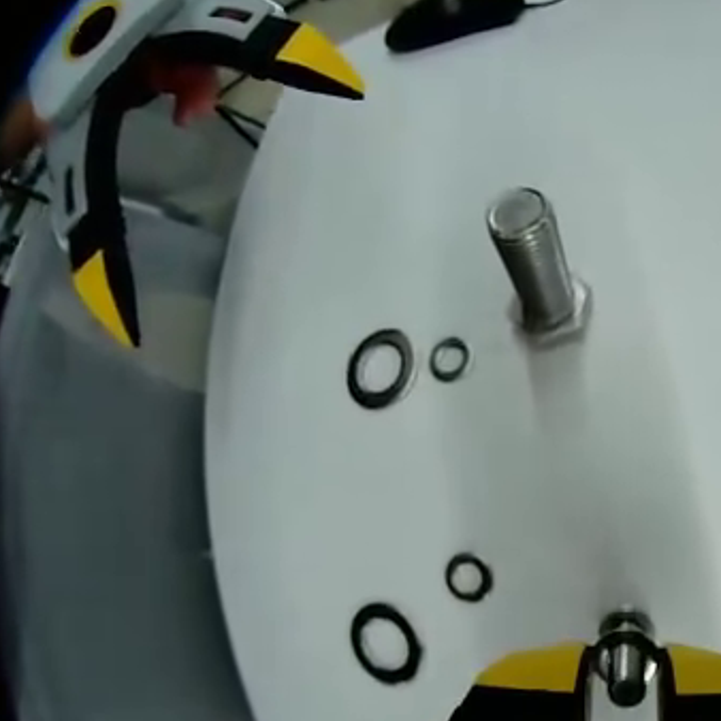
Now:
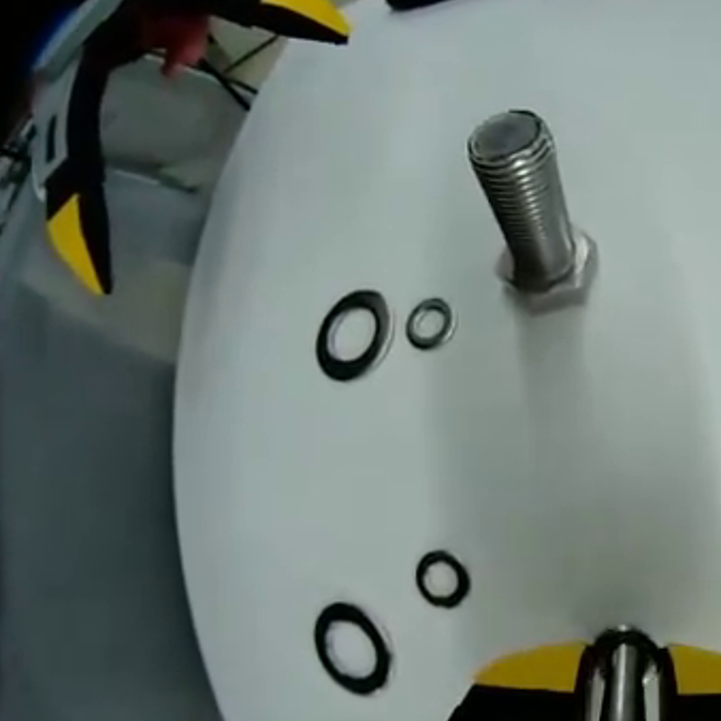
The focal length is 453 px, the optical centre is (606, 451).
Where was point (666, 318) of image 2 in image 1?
[652, 352]
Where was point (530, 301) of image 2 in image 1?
[536, 340]
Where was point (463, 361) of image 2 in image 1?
[480, 391]
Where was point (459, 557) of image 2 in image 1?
[482, 558]
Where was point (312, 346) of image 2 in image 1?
[342, 379]
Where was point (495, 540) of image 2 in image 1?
[513, 544]
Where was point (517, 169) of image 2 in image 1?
[528, 241]
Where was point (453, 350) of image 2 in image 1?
[471, 382]
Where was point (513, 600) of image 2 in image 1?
[528, 594]
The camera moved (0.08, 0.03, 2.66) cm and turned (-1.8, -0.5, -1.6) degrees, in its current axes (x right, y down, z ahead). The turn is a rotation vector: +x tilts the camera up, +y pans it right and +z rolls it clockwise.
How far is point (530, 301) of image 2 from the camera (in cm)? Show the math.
In image 1: (536, 340)
Lens distortion: too large to triangulate
Estimated depth ~ 14.4 cm
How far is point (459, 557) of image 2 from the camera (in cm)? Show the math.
In image 1: (482, 558)
Lens distortion: too large to triangulate
Estimated depth ~ 13.5 cm
